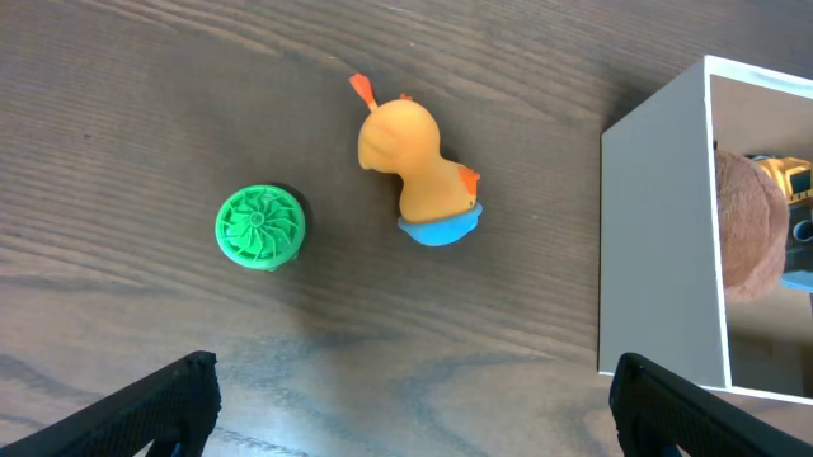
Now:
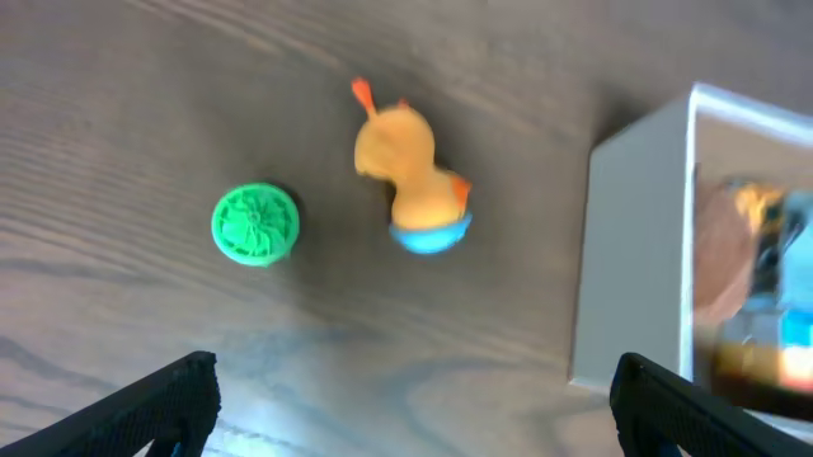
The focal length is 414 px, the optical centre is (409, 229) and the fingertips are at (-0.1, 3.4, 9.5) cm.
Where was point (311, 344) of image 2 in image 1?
[323, 348]
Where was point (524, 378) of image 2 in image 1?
[548, 373]
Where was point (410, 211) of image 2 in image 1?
[418, 202]
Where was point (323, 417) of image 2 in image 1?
[338, 423]
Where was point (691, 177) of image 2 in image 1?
[712, 148]
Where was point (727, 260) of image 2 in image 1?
[756, 232]
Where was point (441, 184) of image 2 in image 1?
[449, 173]
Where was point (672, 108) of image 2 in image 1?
[686, 77]
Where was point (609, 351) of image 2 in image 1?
[634, 342]
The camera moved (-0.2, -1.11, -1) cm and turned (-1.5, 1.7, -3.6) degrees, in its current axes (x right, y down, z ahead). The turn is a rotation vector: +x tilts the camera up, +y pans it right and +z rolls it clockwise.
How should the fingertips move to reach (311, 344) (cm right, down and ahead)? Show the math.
Same point in image 1: (323, 348)
Lens distortion: small
Corrected for the turn = (323, 348) rotated by (1.5, -1.7, 3.6) degrees = (304, 331)
Disparity in y = 331 - 344 = -13 px
Pixels from centre = 331 - 229 = 102 px
Depth = (focal length * move down - pixels from centre * move ahead) / disparity = (414 * (-1.11) - 102 * (-1)) / (-13) = (-459.54 - (-102)) / (-13) = -357.54 / (-13) = 27.5 cm
Right of the camera = (x - centre x) * depth / focal length = (311 - 409) * 27.5 / 414 = -6.5 cm
Down from the camera = (y - centre y) * depth / focal length = (344 - 229) * 27.5 / 414 = 7.6 cm
From the fingertips = (right, down, depth) - fingertips = (-6.5, 7.6, 27.5) - (-0.1, 3.4, 9.5) = (-6.4, 4.2, 18.0) cm
Would closing now pinch that exact spot? no
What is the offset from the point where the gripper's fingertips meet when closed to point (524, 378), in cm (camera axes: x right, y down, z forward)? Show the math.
Same point in image 1: (548, 373)
Lens distortion: small, but the parallax is too slight for a reliable depth
Depth by eye ≈ 29.5 cm
Right of the camera ≈ 8.2 cm
Down from the camera ≈ 10.8 cm
From the fingertips = (right, down, depth) - fingertips = (8.2, 10.8, 29.5) - (-0.1, 3.4, 9.5) = (8.3, 7.4, 20.0) cm
Would closing now pinch that exact spot? no
